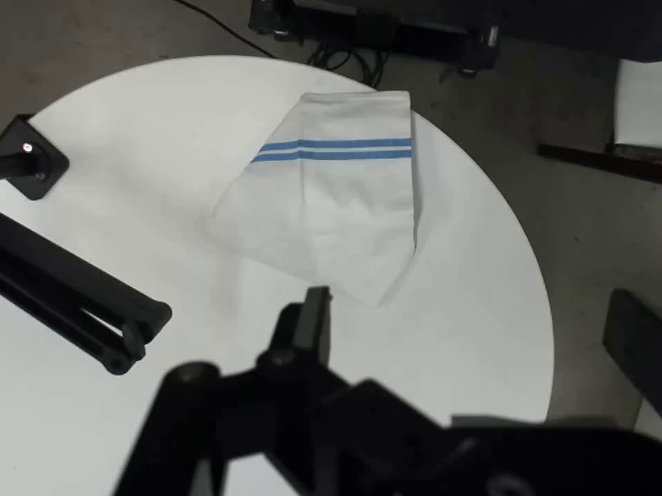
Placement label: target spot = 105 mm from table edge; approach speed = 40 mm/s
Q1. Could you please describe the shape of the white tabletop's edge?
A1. The edge of the white tabletop is curved, like part of a circle.

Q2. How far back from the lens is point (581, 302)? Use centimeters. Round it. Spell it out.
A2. One hundred forty-one centimetres.

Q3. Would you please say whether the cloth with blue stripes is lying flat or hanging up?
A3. Lying flat

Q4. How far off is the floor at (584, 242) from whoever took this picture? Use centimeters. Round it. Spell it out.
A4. One hundred thirty-six centimetres.

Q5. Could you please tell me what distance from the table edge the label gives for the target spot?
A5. 105 mm

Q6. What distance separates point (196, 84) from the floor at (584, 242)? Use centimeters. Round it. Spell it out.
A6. One hundred fourteen centimetres.

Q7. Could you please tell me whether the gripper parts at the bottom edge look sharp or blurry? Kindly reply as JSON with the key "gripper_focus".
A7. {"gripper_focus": "blurry"}

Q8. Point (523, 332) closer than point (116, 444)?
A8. Yes.

